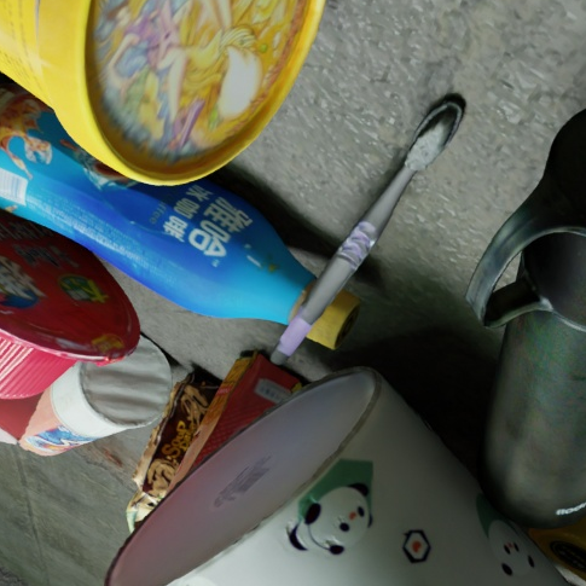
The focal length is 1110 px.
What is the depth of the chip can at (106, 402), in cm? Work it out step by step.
Edge pixels: (18, 441), (174, 375)
True size across the view ≈ 13.5 cm
Size in pixels = √((174 - 18)² + (441 - 375)²) = 169 px
Distance = focal length · true size / size in pixels = 1110 · 13.5 / 169 = 88.7 cm
